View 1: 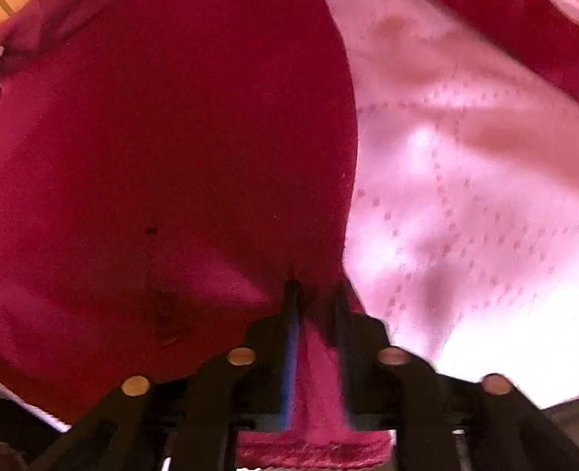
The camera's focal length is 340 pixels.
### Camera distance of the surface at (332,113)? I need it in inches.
6.0

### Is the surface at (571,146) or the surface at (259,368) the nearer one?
surface at (259,368)

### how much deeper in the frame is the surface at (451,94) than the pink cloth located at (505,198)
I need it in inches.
1.1

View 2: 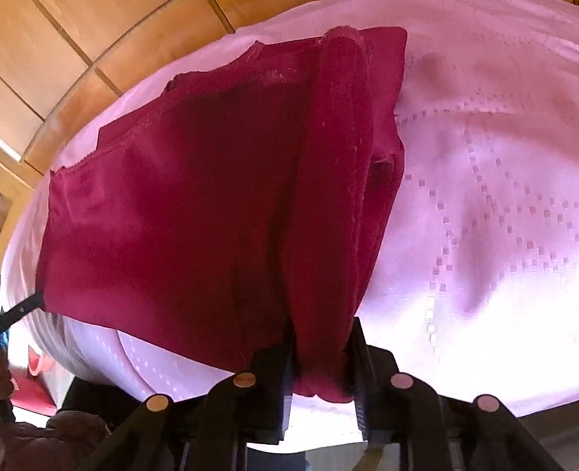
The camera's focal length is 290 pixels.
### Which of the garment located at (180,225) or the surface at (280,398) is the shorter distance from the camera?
surface at (280,398)

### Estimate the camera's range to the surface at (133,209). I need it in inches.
8.3

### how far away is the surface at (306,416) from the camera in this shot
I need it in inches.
5.7

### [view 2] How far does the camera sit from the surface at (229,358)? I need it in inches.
5.5

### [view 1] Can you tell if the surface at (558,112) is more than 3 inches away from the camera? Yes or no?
Yes

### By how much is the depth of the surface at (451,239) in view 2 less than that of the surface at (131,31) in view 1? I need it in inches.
2.9

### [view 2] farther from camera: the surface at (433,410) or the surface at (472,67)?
surface at (472,67)

